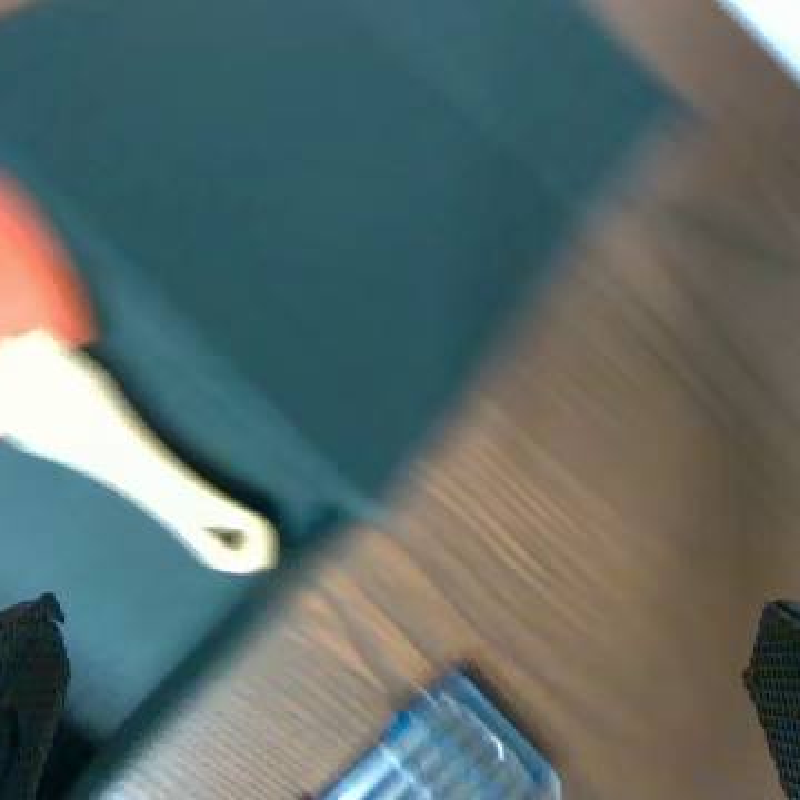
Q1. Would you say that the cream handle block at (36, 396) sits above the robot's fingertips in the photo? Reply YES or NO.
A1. YES

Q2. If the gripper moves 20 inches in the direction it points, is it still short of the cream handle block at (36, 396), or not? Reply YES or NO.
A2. NO

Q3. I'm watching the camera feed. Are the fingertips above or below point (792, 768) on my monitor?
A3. Above

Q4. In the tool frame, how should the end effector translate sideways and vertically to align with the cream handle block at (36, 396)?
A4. Left by 5.7 inches, down by 1.8 inches

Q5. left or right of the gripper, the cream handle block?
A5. Left

